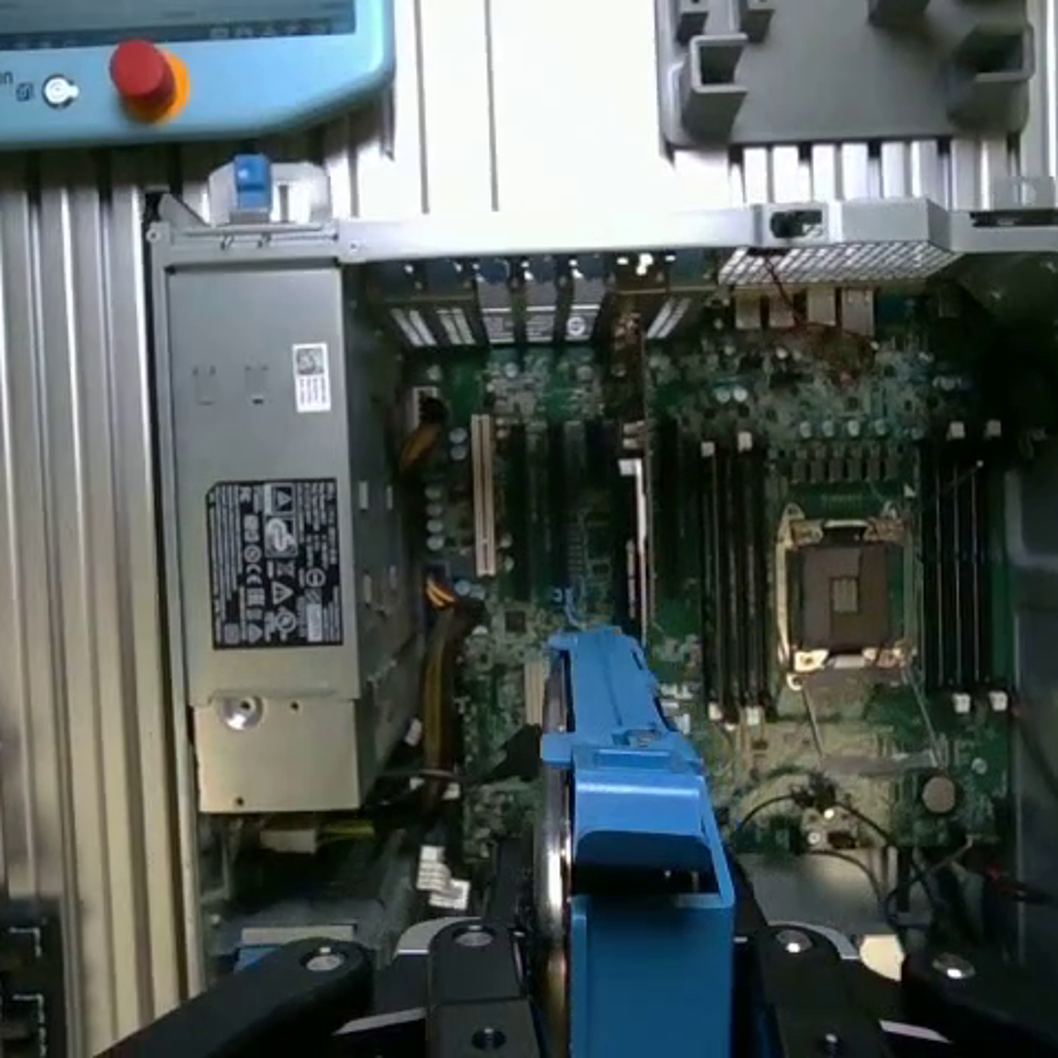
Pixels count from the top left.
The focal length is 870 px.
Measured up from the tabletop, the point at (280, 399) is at 6.7 in.
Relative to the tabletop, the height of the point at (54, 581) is 0.0 in.
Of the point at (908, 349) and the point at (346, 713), the point at (908, 349) is lower.
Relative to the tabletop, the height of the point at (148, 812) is 0.0 in.
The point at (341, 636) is 6.6 in above the tabletop.
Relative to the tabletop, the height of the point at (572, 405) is 0.7 in.
